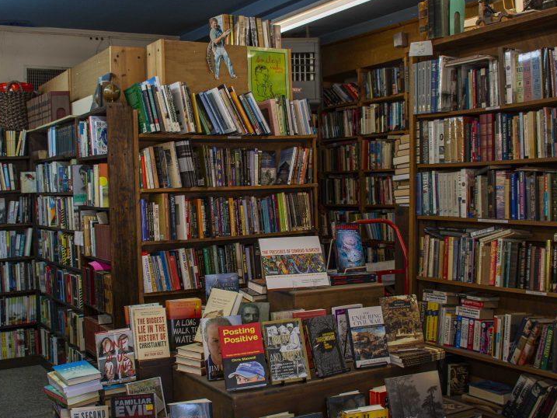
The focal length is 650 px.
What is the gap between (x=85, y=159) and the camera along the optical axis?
5002 mm

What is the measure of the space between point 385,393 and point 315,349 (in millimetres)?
333

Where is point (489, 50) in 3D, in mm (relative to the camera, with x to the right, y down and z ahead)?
(1340, -1005, 4204)

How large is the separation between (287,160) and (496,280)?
1646 mm

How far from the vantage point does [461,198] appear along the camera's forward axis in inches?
163

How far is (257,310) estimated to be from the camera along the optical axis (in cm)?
293

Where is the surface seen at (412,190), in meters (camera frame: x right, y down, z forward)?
(0.89, -0.12, 4.39)

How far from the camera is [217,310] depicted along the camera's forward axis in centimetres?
303

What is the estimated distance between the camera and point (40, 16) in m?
6.85

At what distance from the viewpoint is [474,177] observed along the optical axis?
4093 millimetres

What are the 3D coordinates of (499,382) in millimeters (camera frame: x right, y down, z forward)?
(1386, 1089, 4162)

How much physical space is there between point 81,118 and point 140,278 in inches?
70.6

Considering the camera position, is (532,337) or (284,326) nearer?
(284,326)

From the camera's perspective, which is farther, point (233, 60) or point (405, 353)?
point (233, 60)

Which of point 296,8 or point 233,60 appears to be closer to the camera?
point 233,60

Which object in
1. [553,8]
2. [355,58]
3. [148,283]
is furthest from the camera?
[355,58]

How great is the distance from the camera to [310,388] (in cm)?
267

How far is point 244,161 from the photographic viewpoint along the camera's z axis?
4617 millimetres

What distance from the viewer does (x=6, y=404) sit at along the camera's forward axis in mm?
5133

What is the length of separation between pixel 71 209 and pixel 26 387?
162 cm

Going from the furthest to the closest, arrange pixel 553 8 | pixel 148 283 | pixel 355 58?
1. pixel 355 58
2. pixel 148 283
3. pixel 553 8

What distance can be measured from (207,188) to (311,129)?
3.15 ft

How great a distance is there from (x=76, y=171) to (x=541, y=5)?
3522 mm
